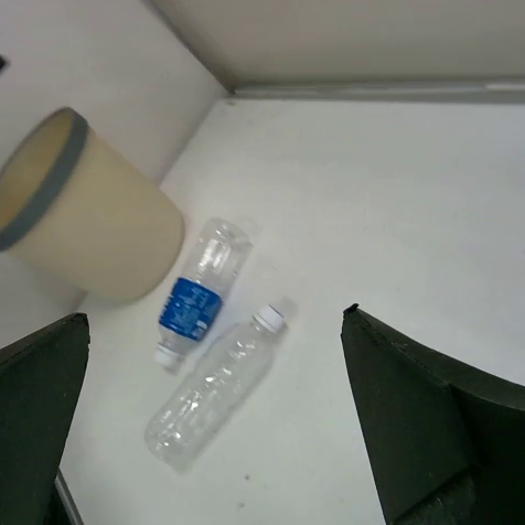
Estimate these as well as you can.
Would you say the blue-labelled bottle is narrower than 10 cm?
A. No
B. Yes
B
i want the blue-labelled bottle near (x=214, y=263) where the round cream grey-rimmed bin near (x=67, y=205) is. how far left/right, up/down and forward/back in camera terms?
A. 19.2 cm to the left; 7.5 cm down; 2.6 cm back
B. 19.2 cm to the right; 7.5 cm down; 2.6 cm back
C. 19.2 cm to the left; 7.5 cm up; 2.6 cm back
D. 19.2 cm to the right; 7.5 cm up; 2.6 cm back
C
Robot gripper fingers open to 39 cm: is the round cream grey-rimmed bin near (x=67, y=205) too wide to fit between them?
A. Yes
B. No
B
